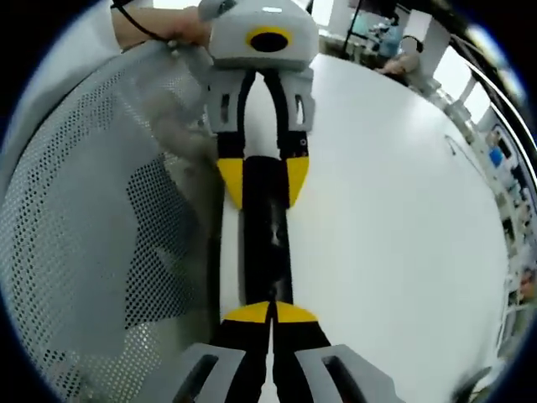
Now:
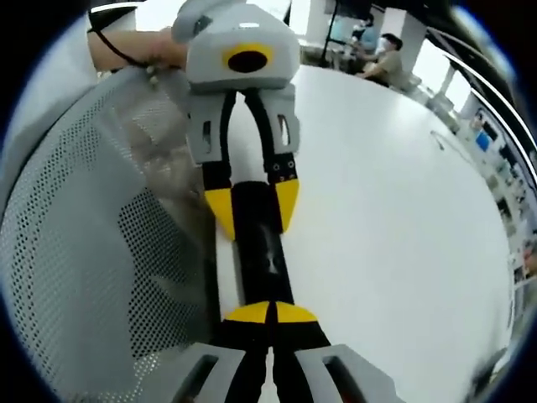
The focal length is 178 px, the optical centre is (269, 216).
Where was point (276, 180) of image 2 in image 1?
[288, 155]
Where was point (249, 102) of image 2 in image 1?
[268, 81]
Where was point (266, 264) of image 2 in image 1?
[269, 235]
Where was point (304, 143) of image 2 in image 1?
[318, 126]
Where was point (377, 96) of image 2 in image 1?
[394, 93]
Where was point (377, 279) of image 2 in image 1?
[378, 267]
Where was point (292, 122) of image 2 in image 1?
[308, 103]
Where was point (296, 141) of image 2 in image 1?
[310, 122]
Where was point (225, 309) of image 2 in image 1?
[224, 278]
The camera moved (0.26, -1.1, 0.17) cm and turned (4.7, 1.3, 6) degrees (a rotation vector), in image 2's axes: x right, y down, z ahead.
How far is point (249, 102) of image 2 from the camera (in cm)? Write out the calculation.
Match in image 1: (268, 81)
Lens distortion: too large to triangulate
Estimated depth ≈ 12.8 cm
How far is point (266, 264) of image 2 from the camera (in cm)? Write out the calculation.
Match in image 1: (269, 235)
Lens distortion: small
With the camera's turn undone = (269, 235) rotated by (-4.7, -1.3, -6) degrees = (268, 250)
Parallax in y = 250 − 264 = -14 px
Pixels from centre = 250 − 216 = 34 px
Depth = (focal length × move down − pixels from centre × move ahead) ÷ parallax = (178 × (-1.1) − 34 × 0.17) ÷ (-14) = (-195.8 − 5.78) ÷ (-14) = -201.58 ÷ (-14) = 14.4 cm
